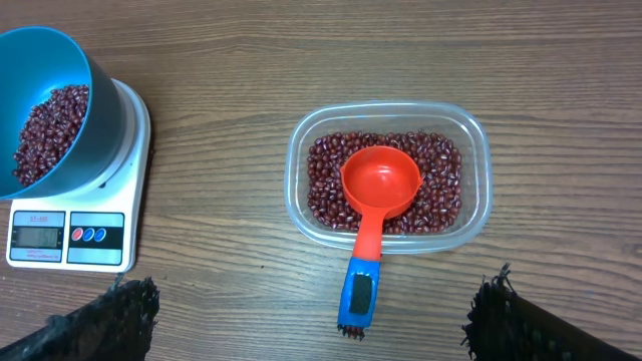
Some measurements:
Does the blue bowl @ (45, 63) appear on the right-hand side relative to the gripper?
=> No
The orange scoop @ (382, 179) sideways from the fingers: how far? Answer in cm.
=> The side-to-side move that centers the gripper on the orange scoop @ (382, 179) is 5.7 cm to the right.
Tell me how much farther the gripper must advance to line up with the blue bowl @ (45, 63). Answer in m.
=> To be level with the blue bowl @ (45, 63), the gripper must still advance 0.293 m.
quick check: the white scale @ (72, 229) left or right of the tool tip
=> Horizontally, the white scale @ (72, 229) is offset from the gripper to the left.
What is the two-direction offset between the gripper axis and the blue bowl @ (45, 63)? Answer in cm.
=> In the end effector's frame, pointing the fingers straight at the blue bowl @ (45, 63) calls for a shift of 29.5 cm to the left and 4.0 cm up.
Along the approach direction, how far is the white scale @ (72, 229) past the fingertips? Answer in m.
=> The remaining forward travel before the fingers are even with the white scale @ (72, 229) is 0.225 m.
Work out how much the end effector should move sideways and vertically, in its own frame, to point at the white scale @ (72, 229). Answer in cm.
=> The in-plane displacement from the gripper axis to the white scale @ (72, 229) amounts to 27.1 cm to the left and 12.6 cm down.
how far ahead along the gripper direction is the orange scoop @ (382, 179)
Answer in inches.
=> Along the gripper's pointing direction, the orange scoop @ (382, 179) lies ahead of the fingertips by 7.7 in.
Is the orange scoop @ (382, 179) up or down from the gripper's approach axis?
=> In gripper coordinates, pointing straight at the orange scoop @ (382, 179) requires the gripper to move down.
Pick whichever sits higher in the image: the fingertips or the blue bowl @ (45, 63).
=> In the image, the blue bowl @ (45, 63) appears higher than the fingertips.
